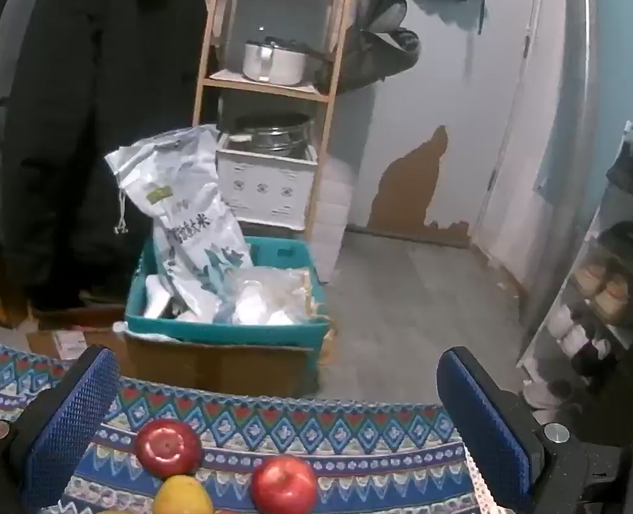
* **more distant of pixel [199, 117] / pixel [551, 493]:** pixel [199, 117]
* **pixel [373, 277] depth (feet):** 5
* **sensor-to-pixel [476, 310] distance (feet):** 5
* **nearer item, pixel [122, 95] vs pixel [469, 282]:** pixel [122, 95]
* **lens-to-pixel [380, 105] distance (feet):** 5
* **Euclidean distance pixel [476, 310] to pixel [551, 493] (feet):** 5
